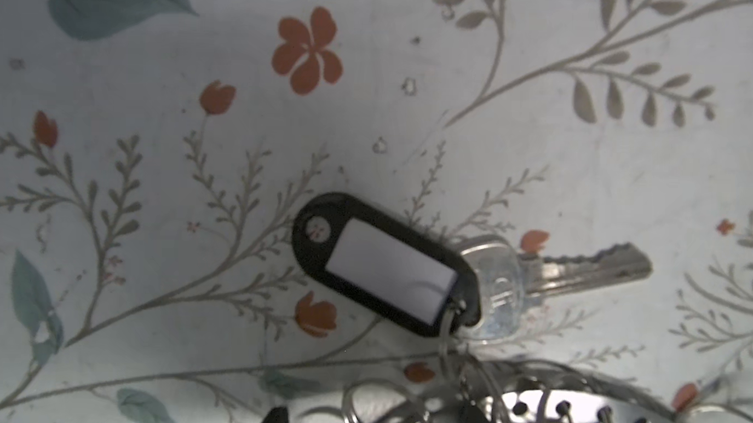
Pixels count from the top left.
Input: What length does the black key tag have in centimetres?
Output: Looks like 5.3 centimetres.
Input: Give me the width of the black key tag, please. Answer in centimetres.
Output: Around 2.2 centimetres across.
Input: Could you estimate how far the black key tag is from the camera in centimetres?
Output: Somewhere near 9.2 centimetres.
